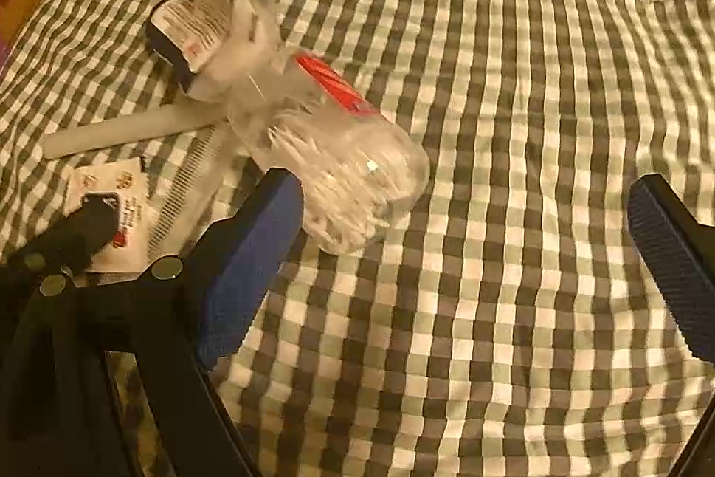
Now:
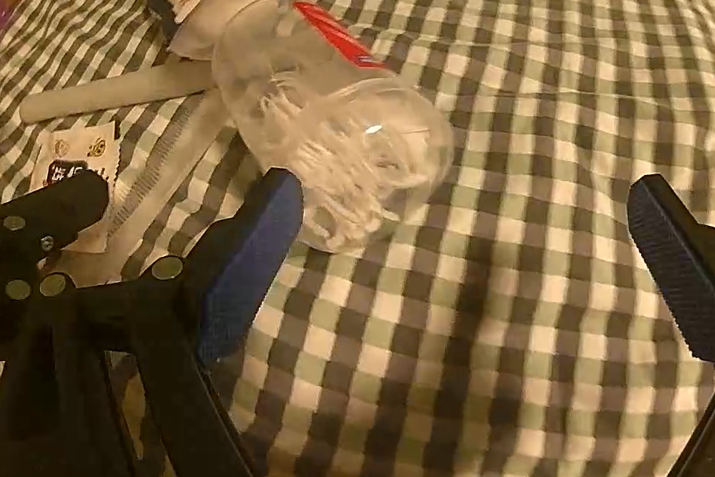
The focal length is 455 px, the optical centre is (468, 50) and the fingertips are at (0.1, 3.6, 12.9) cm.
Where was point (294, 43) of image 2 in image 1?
[292, 85]
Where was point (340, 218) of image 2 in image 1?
[345, 228]
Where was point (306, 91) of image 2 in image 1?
[309, 128]
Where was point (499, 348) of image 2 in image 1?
[473, 322]
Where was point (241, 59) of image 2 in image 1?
[246, 97]
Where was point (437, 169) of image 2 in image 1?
[417, 184]
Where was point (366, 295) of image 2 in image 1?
[368, 286]
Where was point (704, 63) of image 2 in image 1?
[637, 83]
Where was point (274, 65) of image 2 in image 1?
[275, 102]
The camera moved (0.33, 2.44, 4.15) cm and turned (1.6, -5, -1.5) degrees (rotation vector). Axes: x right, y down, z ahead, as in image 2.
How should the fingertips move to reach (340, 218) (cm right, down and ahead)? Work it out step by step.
In image 1: (345, 228)
Lens distortion: too large to triangulate
Depth ≈ 13.3 cm
Right of the camera ≈ -4.0 cm
Down from the camera ≈ 5.3 cm
Offset = (right, down, depth) - fingertips = (-4.0, 5.3, 13.3) - (0.1, 3.6, 12.9) = (-4.1, 1.7, 0.4) cm
Would closing now pinch that exact spot? maybe
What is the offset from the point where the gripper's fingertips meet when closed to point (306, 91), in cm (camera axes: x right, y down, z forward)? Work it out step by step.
In image 1: (309, 128)
Lens distortion: small
Without the rotation = (309, 128) rotated by (-1.6, 5, 1.5) degrees = (350, 135)
Disparity in x = 350 - 306 = 44 px
Pixels from centre = 350 - 468 = -118 px
Depth = (focal length * move right - pixels from centre * move ahead) / disparity = (455 * 0.33 - (-118) * 4.15) / 44 = (150.15 - (-489.7)) / 44 = 639.85 / 44 = 14.5 cm
Right of the camera ≈ -5.4 cm
Down from the camera ≈ 1.4 cm
Offset = (right, down, depth) - fingertips = (-5.4, 1.4, 14.5) - (0.1, 3.6, 12.9) = (-5.5, -2.2, 1.6) cm
Would closing now pinch that exact spot? no
